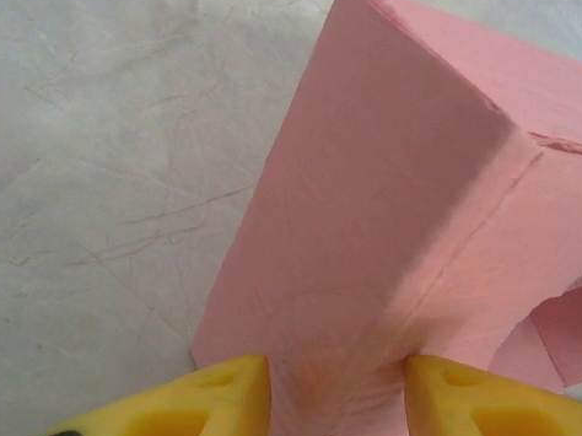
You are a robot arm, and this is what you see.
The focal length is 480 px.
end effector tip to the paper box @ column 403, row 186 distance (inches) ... 1.7
